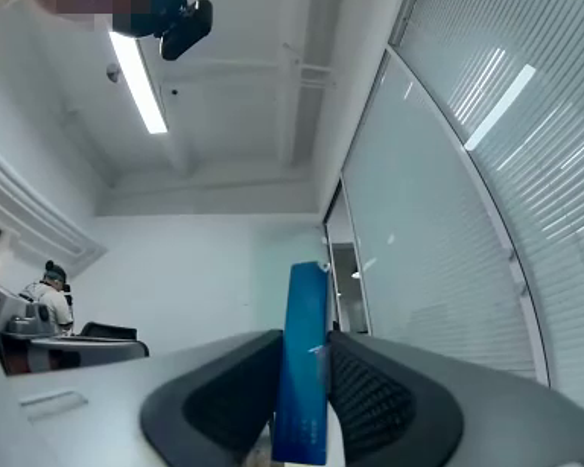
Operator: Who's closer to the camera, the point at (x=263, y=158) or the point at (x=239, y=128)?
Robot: The point at (x=239, y=128)
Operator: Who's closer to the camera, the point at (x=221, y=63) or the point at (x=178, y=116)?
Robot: The point at (x=221, y=63)
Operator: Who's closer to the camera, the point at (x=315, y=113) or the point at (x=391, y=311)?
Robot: The point at (x=391, y=311)
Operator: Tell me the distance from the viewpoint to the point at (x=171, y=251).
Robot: Roughly 2.61 m
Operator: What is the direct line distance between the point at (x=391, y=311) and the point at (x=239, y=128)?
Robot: Roughly 2.72 m
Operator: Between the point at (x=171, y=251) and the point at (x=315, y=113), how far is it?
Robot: Roughly 2.47 m
